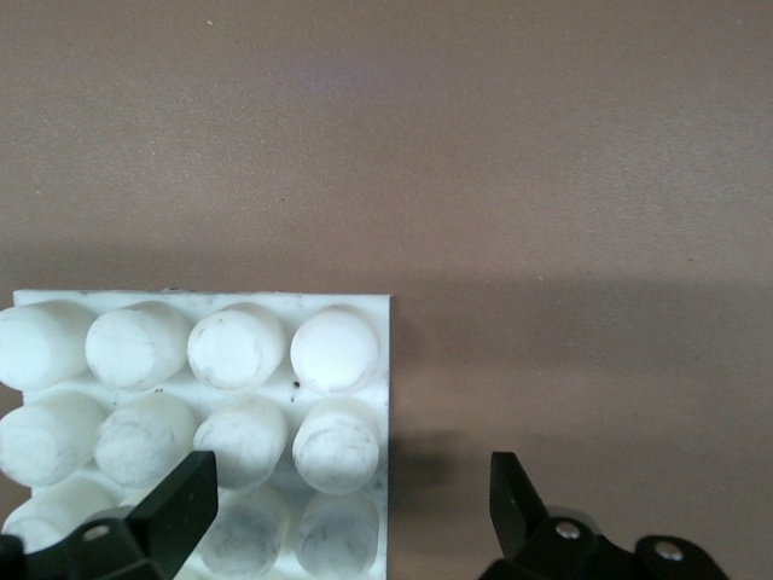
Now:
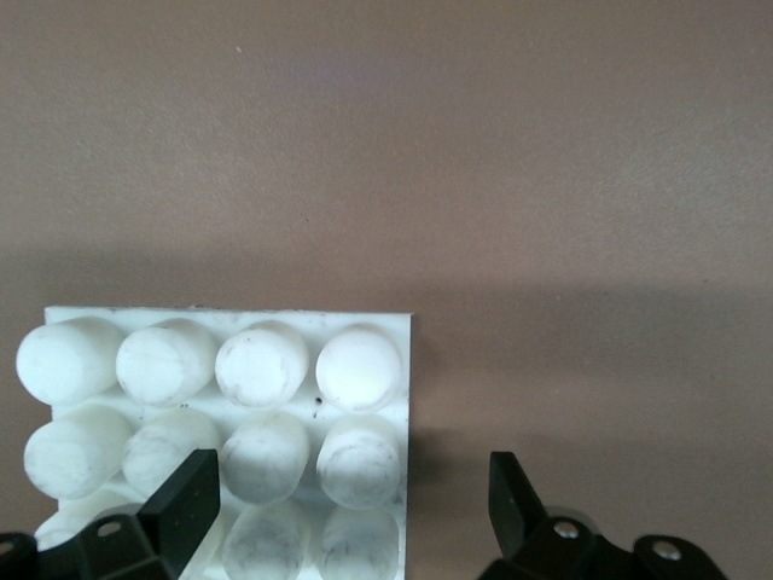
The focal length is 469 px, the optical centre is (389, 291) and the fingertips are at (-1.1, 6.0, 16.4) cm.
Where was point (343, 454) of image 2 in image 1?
[319, 437]
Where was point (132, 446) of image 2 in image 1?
[103, 431]
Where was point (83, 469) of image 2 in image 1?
[53, 455]
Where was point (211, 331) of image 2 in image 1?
[185, 313]
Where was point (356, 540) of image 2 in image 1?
[334, 525]
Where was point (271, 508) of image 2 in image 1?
[246, 493]
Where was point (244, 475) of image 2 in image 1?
[218, 459]
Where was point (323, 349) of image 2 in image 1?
[297, 330]
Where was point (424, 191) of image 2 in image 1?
[404, 171]
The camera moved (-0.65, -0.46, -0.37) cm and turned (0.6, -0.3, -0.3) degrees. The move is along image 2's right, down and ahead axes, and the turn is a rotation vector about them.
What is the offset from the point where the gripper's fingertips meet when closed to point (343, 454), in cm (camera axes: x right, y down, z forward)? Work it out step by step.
In image 1: (319, 437)
Lens distortion: small
With the camera's turn undone = (319, 437) rotated by (-0.6, 0.3, 0.3) degrees = (321, 442)
Parallax in x = 321 - 343 = -22 px
Pixels from centre = 321 - 389 = -68 px
Depth = (focal length × move right - pixels from centre × move ahead) / parallax = (469 × (-0.65) - (-68) × (-0.37)) / (-22) = (-304.85 - 25.16) / (-22) = -330.01 / (-22) = 15.0 cm
Right of the camera = (x - centre x) × depth / focal length = (343 - 389) × 15.0 / 469 = -1.5 cm
Down from the camera = (y - centre y) × depth / focal length = (454 - 291) × 15.0 / 469 = 5.2 cm
From the fingertips = (right, down, depth) - fingertips = (-1.5, 5.2, 15.0) - (-1.1, 6.0, 16.4) = (-0.4, -0.8, -1.4) cm
Between the fingers? yes
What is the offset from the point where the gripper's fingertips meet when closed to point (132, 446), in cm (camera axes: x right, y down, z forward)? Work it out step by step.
In image 1: (103, 431)
Lens distortion: small
With the camera's turn undone = (103, 431) rotated by (-0.6, 0.3, 0.3) degrees = (105, 434)
Parallax in x = 105 - 132 = -27 px
Pixels from centre = 105 - 389 = -284 px
Depth = (focal length × move right - pixels from centre × move ahead) / parallax = (469 × (-0.65) - (-284) × (-0.37)) / (-27) = (-304.85 - 105.08) / (-27) = -409.93 / (-27) = 15.2 cm
Right of the camera = (x - centre x) × depth / focal length = (132 - 389) × 15.2 / 469 = -8.3 cm
Down from the camera = (y - centre y) × depth / focal length = (446 - 291) × 15.2 / 469 = 5.0 cm
From the fingertips = (right, down, depth) - fingertips = (-8.3, 5.0, 15.2) - (-1.1, 6.0, 16.4) = (-7.2, -1.0, -1.2) cm
Between the fingers? no
